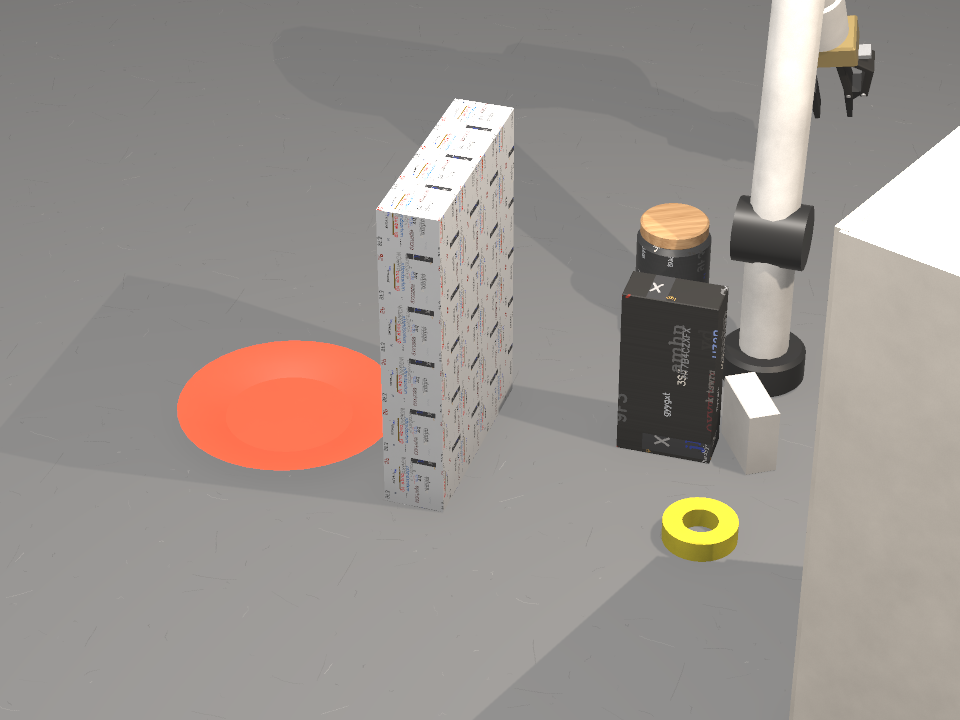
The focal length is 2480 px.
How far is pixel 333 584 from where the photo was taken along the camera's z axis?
6.964 ft

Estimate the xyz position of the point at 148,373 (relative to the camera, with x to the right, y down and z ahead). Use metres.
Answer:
(-0.319, 0.013, 2.382)

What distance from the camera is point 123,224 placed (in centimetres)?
260.7

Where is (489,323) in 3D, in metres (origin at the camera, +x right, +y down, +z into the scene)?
(0.009, -0.033, 2.237)

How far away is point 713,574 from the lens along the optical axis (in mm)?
2132

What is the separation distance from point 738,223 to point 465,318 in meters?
0.28

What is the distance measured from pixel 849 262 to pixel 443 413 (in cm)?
54.8

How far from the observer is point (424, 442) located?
7.105 ft

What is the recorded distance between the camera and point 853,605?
1840 millimetres

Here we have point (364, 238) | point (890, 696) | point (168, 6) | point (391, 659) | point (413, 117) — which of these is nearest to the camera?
point (890, 696)

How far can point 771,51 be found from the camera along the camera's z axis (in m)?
2.21

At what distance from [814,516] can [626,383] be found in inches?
17.39

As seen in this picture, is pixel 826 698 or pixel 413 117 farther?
pixel 413 117

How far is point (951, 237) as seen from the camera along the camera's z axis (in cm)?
167.7

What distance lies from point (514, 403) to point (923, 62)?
0.84 m

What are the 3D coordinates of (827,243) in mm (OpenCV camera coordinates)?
(361, -121, 2573)

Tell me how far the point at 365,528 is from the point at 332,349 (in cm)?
26.0

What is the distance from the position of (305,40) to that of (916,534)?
1386 mm

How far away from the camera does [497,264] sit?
2.23 metres

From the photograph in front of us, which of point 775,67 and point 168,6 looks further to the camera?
point 168,6

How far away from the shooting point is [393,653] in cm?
205.0

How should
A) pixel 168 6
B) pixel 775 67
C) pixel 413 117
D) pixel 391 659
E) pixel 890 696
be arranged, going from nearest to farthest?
pixel 890 696, pixel 391 659, pixel 775 67, pixel 413 117, pixel 168 6
